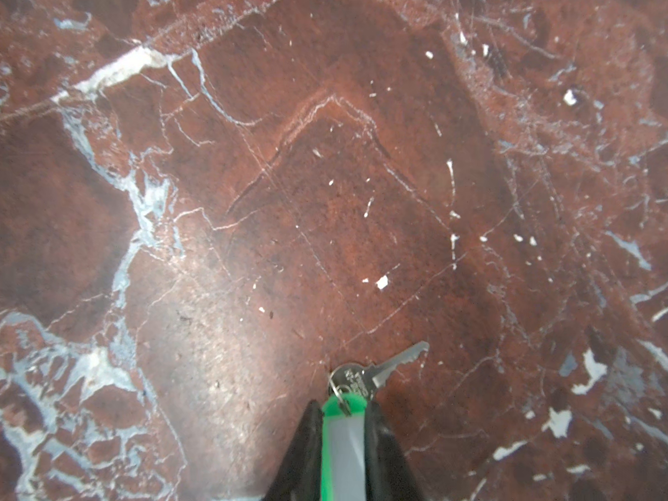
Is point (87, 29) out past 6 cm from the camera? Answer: Yes.
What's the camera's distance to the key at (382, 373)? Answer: 10.8 cm.
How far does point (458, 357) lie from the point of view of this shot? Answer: 10.9 cm.
